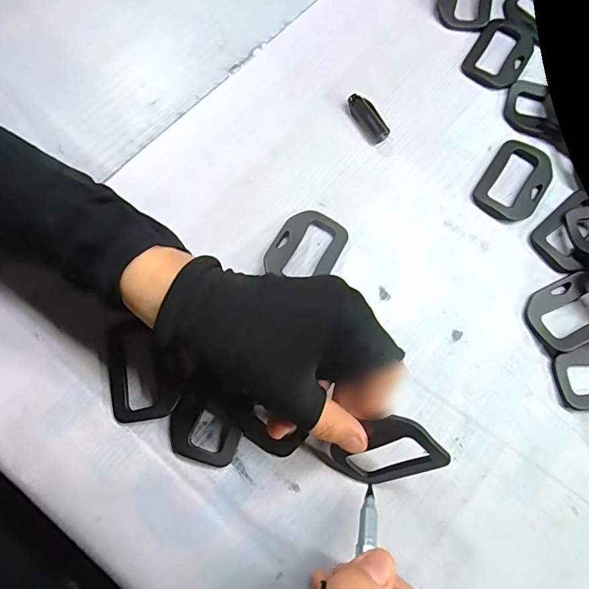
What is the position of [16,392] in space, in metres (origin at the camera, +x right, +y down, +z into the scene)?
(-0.165, 0.058, 0.253)

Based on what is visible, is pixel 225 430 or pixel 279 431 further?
pixel 225 430

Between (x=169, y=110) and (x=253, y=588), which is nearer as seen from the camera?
(x=253, y=588)

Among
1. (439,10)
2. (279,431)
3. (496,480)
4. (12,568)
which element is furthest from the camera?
(439,10)

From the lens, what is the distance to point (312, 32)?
1.106 ft

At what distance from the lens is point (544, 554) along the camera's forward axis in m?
0.240

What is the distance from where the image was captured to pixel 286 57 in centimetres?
32.8

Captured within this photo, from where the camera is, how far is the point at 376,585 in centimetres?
18.3

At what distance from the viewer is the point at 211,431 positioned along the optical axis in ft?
0.828

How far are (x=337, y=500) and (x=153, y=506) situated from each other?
103 mm

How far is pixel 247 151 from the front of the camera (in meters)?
0.304

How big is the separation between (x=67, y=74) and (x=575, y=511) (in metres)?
0.437

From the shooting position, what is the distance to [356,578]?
0.602ft

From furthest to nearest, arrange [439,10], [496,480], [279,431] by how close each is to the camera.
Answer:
[439,10] → [496,480] → [279,431]

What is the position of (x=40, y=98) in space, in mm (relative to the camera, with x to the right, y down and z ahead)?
(-182, -140, 307)

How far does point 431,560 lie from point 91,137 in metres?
0.342

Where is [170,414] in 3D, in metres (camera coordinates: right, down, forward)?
(-0.073, 0.070, 0.251)

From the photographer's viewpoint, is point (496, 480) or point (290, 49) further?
point (290, 49)

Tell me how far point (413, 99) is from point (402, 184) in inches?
2.93

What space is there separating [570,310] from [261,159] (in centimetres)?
23.1

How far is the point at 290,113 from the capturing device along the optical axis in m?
0.316

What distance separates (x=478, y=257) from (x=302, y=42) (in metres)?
0.213

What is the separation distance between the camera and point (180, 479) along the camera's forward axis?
0.245 m
